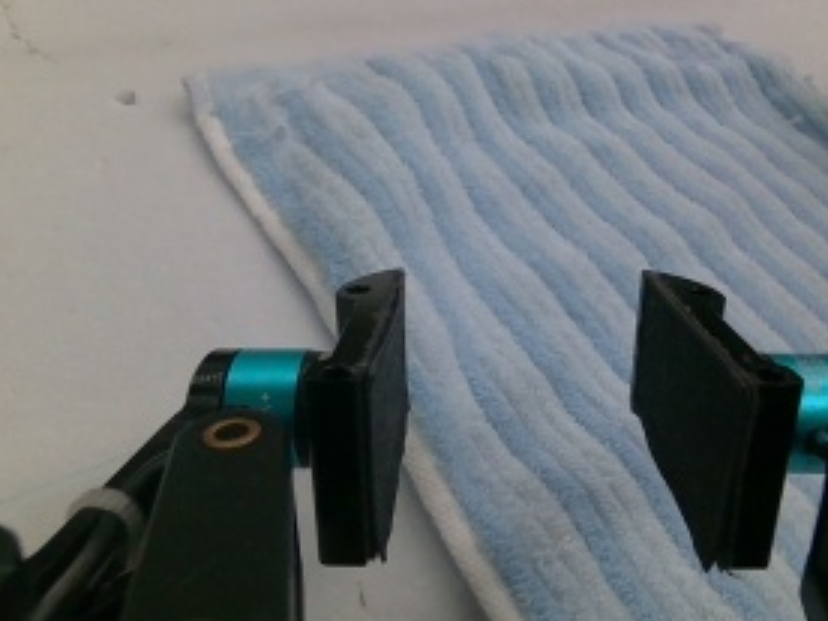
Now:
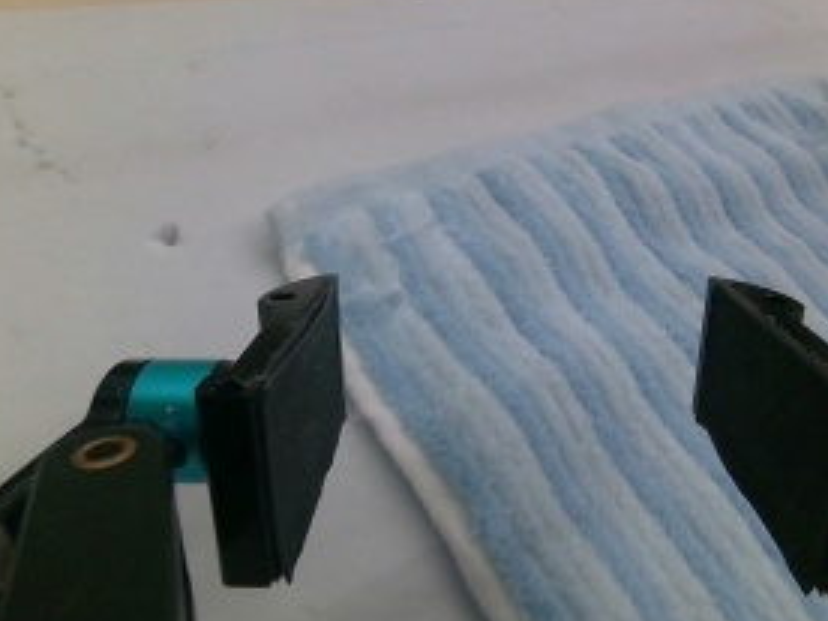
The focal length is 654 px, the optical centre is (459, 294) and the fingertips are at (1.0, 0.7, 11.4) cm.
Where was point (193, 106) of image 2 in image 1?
[149, 18]
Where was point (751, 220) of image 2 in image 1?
[606, 110]
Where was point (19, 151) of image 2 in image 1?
[13, 41]
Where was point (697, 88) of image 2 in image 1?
[586, 23]
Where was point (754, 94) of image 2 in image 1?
[632, 27]
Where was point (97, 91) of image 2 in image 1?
[76, 7]
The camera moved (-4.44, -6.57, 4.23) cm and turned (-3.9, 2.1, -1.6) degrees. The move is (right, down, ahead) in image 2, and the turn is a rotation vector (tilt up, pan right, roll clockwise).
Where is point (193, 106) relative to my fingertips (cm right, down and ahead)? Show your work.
Match in image 1: (149, 18)
Lens distortion: small
Corrected for the turn = (149, 18) rotated by (3.9, -2.1, 1.6) degrees = (117, -51)
Parallax in y = -51 - 106 = -157 px
Pixels from centre = -51 - 294 = -345 px
Depth = (focal length * move down - pixels from centre * move ahead) / parallax = (654 * (-6.57) - (-345) * 4.23) / (-157) = (-4296.78 - (-1459.35)) / (-157) = -2837.43 / (-157) = 18.1 cm
Right of the camera = (x - centre x) * depth / focal length = (193 - 459) * 18.1 / 654 = -7.4 cm
Down from the camera = (y - centre y) * depth / focal length = (106 - 294) * 18.1 / 654 = -5.2 cm
Offset = (right, down, depth) - fingertips = (-7.4, -5.2, 18.1) - (1.0, 0.7, 11.4) = (-8.4, -5.9, 6.7) cm
Between the fingers? no
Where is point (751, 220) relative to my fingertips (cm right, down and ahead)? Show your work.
Match in image 1: (606, 110)
Lens distortion: small
Corrected for the turn = (606, 110) rotated by (3.9, -2.1, 1.6) degrees = (590, 67)
Parallax in x = 590 - 751 = -161 px
Pixels from centre = 590 - 459 = 131 px
Depth = (focal length * move right - pixels from centre * move ahead) / parallax = (654 * (-4.44) - 131 * 4.23) / (-161) = (-2903.76 - 554.13) / (-161) = -3457.89 / (-161) = 21.5 cm
Right of the camera = (x - centre x) * depth / focal length = (751 - 459) * 21.5 / 654 = 9.6 cm
Down from the camera = (y - centre y) * depth / focal length = (220 - 294) * 21.5 / 654 = -2.4 cm
Offset = (right, down, depth) - fingertips = (9.6, -2.4, 21.5) - (1.0, 0.7, 11.4) = (8.6, -3.1, 10.1) cm
Between the fingers? no
